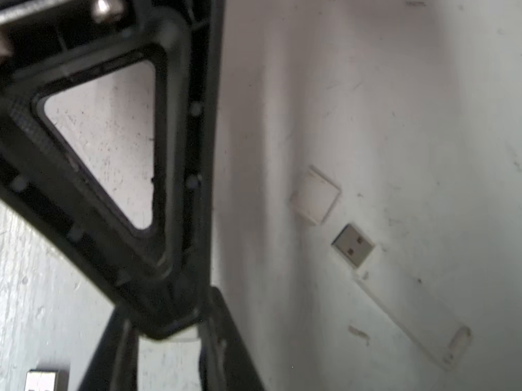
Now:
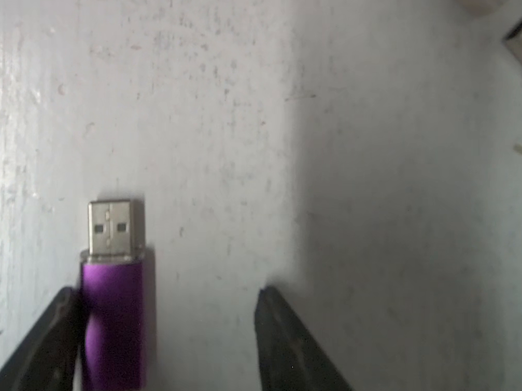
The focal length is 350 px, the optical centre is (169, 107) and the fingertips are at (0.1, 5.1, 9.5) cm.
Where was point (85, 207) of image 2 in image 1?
[26, 375]
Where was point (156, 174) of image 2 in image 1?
[82, 347]
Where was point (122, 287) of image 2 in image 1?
out of view
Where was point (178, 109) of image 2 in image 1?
[102, 296]
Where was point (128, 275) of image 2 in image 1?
out of view
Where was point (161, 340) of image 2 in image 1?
out of view
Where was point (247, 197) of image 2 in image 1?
[148, 368]
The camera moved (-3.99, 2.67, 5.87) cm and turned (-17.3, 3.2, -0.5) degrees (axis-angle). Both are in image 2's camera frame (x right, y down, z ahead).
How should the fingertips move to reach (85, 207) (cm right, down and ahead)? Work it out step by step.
Same point in image 1: (26, 375)
Lens distortion: small
With the camera's turn undone = (26, 375) rotated by (17.3, -3.2, 0.5) degrees = (26, 238)
Parallax in x = 26 - 85 = -59 px
Pixels from centre = 26 - 169 = -143 px
Depth = (focal length * move right - pixels from centre * move ahead) / parallax = (350 * (-3.99) - (-143) * 5.87) / (-59) = (-1396.5 - (-839.41)) / (-59) = -557.09 / (-59) = 9.4 cm
Right of the camera = (x - centre x) * depth / focal length = (85 - 169) * 9.4 / 350 = -2.3 cm
Down from the camera = (y - centre y) * depth / focal length = (207 - 107) * 9.4 / 350 = 2.7 cm
From the fingertips = (right, down, depth) - fingertips = (-2.3, 2.7, 9.4) - (0.1, 5.1, 9.5) = (-2.4, -2.4, -0.1) cm
Is that point where the fingertips would close? no
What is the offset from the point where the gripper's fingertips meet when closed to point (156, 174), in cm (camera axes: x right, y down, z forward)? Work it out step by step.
Same point in image 1: (82, 347)
Lens distortion: small
With the camera's turn undone = (82, 347) rotated by (17.3, -3.2, 0.5) degrees = (73, 216)
Parallax in x = 73 - 156 = -83 px
Pixels from centre = 73 - 169 = -96 px
Depth = (focal length * move right - pixels from centre * move ahead) / parallax = (350 * (-3.99) - (-96) * 5.87) / (-83) = (-1396.5 - (-563.52)) / (-83) = -832.98 / (-83) = 10.0 cm
Right of the camera = (x - centre x) * depth / focal length = (156 - 169) * 10.0 / 350 = -0.4 cm
Down from the camera = (y - centre y) * depth / focal length = (174 - 107) * 10.0 / 350 = 1.9 cm
From the fingertips = (right, down, depth) - fingertips = (-0.4, 1.9, 10.0) - (0.1, 5.1, 9.5) = (-0.5, -3.2, 0.5) cm
Is that point where the fingertips would close? no
